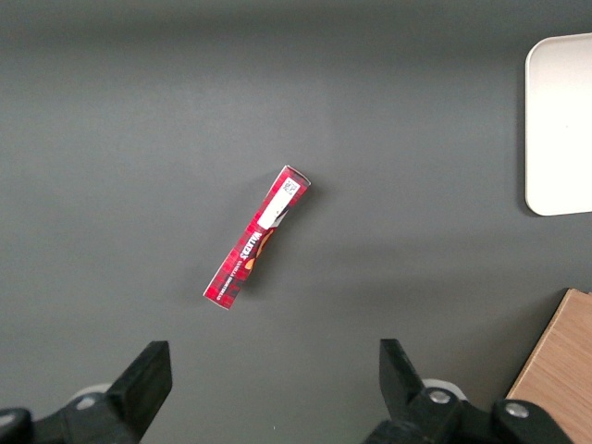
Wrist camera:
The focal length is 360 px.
[request] Work out how far the spot at <487, 134> is from the camera's viewpoint. Say it as you would aloud.
[reply] fifty-five centimetres
[request] How far does the spot at <495, 216> sit from the spot at <43, 363>? Say it as you would aloud.
[reply] seventy-nine centimetres
[request] The spot at <495, 216> — depth? Say it as you would aloud.
[reply] fifty-seven centimetres
[request] Quick check: how far is the spot at <40, 222> from the spot at <255, 41>? Say it as you would aloud.
[reply] forty-four centimetres
[request] how far away is the spot at <157, 53> from the camera in this shot
Say it as you would aloud.
[reply] fifty-two centimetres
[request] what depth is the spot at <43, 363> at
Say it as you would aloud.
[reply] sixty-one centimetres
[request] Could you estimate how far the spot at <487, 95> is from the camera? Say it as you would aloud.
[reply] fifty-three centimetres
[request] How far is the spot at <487, 95> to the spot at <157, 53>? Say it as you would aloud.
[reply] forty-nine centimetres
